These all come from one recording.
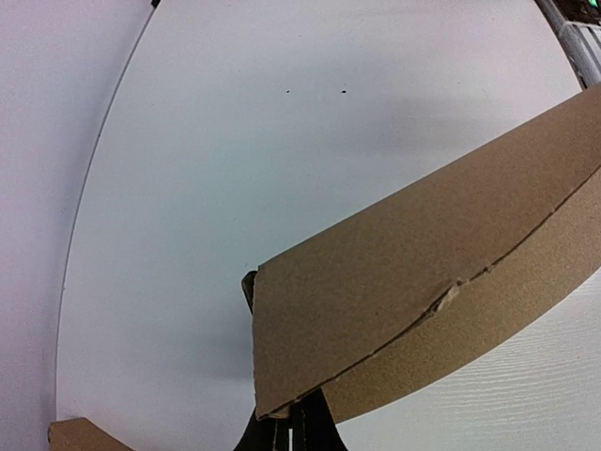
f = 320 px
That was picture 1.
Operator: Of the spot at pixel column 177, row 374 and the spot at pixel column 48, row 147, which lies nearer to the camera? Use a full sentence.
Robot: For the spot at pixel column 177, row 374 versus the spot at pixel column 48, row 147, closer to the camera is the spot at pixel column 177, row 374.
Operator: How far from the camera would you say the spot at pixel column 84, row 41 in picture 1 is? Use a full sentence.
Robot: Measured from the camera, the spot at pixel column 84, row 41 in picture 1 is 16.7 inches away.
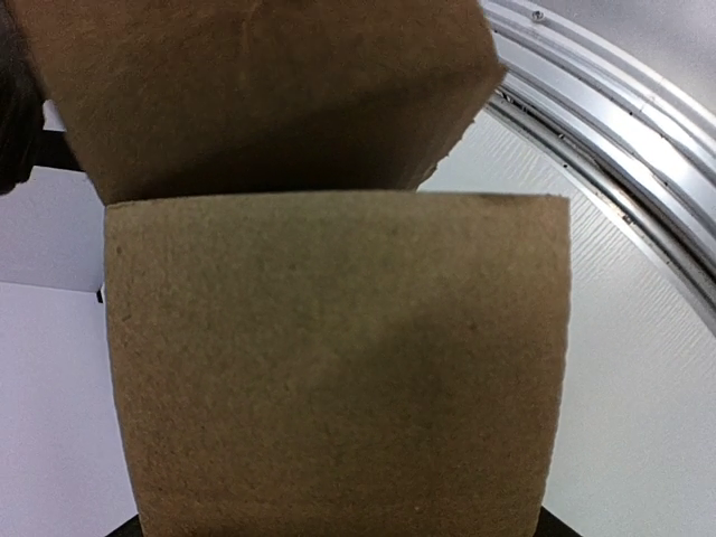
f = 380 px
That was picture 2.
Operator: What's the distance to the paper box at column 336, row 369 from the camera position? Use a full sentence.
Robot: The camera depth at the paper box at column 336, row 369 is 2.0 inches.
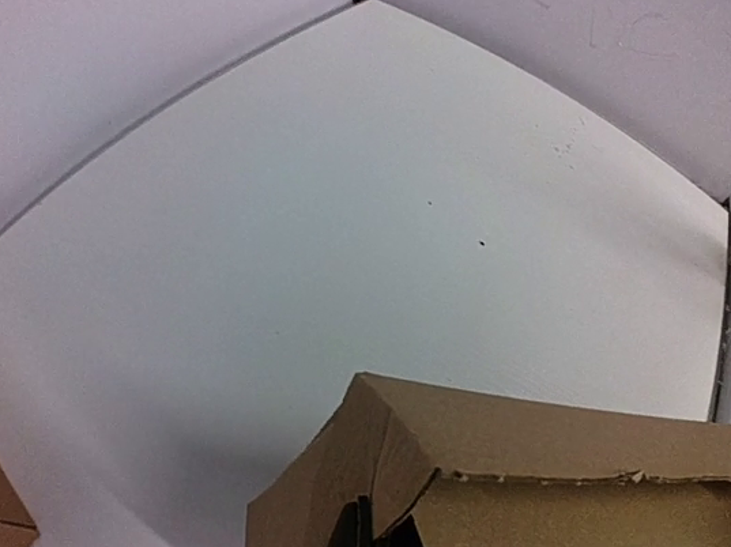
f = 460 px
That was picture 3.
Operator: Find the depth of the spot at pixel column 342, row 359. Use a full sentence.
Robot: By my estimate, the spot at pixel column 342, row 359 is 14.5 inches from the camera.
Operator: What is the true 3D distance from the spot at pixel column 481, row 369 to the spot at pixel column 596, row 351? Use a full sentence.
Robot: distance from the spot at pixel column 481, row 369 to the spot at pixel column 596, row 351 is roughly 5.0 inches
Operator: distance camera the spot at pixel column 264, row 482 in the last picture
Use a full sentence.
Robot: The spot at pixel column 264, row 482 in the last picture sits 12.2 inches from the camera.
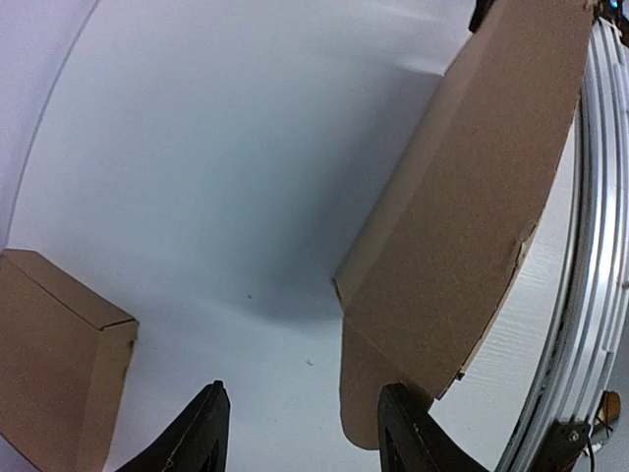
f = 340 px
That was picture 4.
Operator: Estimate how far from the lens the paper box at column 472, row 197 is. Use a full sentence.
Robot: The paper box at column 472, row 197 lies at roughly 3.9 inches from the camera.
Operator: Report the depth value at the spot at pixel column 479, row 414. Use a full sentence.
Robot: Relative to the camera, the spot at pixel column 479, row 414 sits at a depth of 11.6 inches.
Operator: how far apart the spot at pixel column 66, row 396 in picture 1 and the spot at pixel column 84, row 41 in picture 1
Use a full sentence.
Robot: Taking depth into account, the spot at pixel column 66, row 396 in picture 1 and the spot at pixel column 84, row 41 in picture 1 are 22.6 inches apart.
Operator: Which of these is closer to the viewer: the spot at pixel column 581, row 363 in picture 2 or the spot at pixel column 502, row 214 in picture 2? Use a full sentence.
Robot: The spot at pixel column 581, row 363 in picture 2 and the spot at pixel column 502, row 214 in picture 2 differ in depth, and the closer of them is the spot at pixel column 502, row 214 in picture 2.
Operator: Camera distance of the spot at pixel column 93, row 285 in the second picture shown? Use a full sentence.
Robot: The distance from the camera to the spot at pixel column 93, row 285 in the second picture shown is 30.1 inches.
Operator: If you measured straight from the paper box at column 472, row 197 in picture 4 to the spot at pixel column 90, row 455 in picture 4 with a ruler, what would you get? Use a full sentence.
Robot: The paper box at column 472, row 197 in picture 4 and the spot at pixel column 90, row 455 in picture 4 sit about 17.9 inches from each other.
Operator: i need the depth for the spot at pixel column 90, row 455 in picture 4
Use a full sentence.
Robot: Relative to the camera, the spot at pixel column 90, row 455 in picture 4 sits at a depth of 11.0 inches.
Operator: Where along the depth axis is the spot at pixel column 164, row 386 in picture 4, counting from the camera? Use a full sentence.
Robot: The depth of the spot at pixel column 164, row 386 in picture 4 is 12.6 inches.
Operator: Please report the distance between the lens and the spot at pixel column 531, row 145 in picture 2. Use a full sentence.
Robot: The spot at pixel column 531, row 145 in picture 2 sits 10.8 inches from the camera.
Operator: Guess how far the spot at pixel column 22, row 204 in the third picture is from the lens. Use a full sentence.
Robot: The distance between the lens and the spot at pixel column 22, row 204 in the third picture is 16.0 inches.
